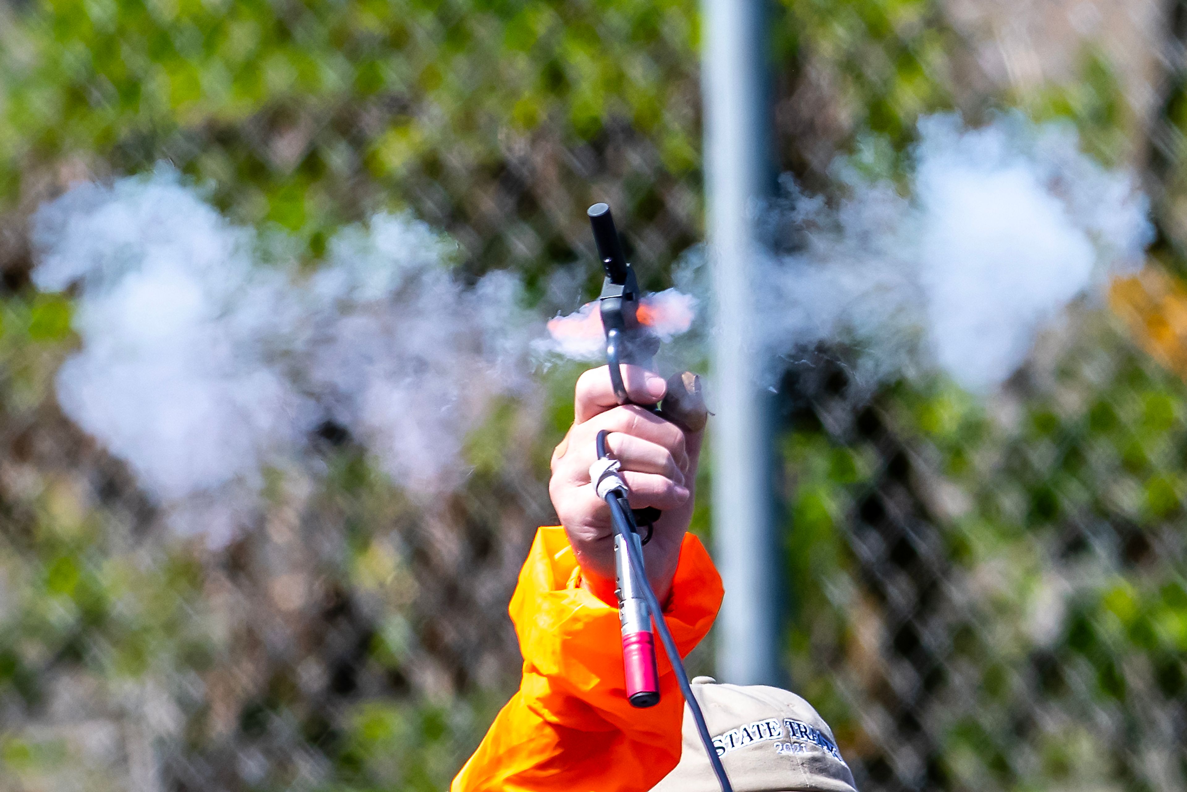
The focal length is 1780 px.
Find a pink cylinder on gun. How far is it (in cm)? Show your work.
Location: (640, 669)
Edges: (636, 633), (645, 705)
Size in pixels = √((645 - 636)² + (705 - 633)²) = 73 px
Physical size ≈ 4.4 cm
Depth = focal length × physical size / size in pixels = 1780 × 4.4 / 73 = 107.3 cm
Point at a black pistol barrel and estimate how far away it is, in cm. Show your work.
Location: (608, 244)
Edges: (596, 203), (620, 285)
Size in pixels = √((620 - 596)² + (285 - 203)²) = 85 px
Physical size ≈ 5.3 cm
Depth = focal length × physical size / size in pixels = 1780 × 5.3 / 85 = 111.0 cm
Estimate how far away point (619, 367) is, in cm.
114.2
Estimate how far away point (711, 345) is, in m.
1.368
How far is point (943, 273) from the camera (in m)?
1.498
